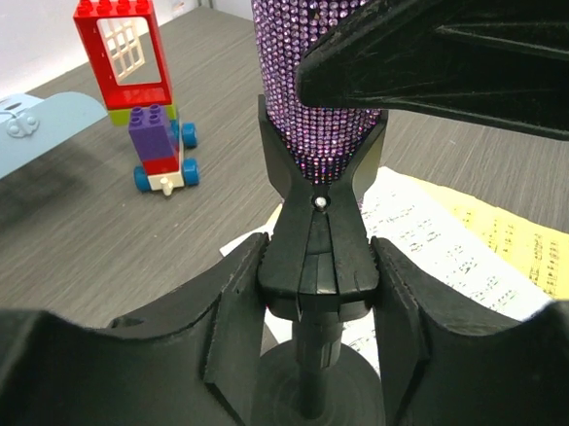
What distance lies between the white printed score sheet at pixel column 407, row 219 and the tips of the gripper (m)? 0.284 m
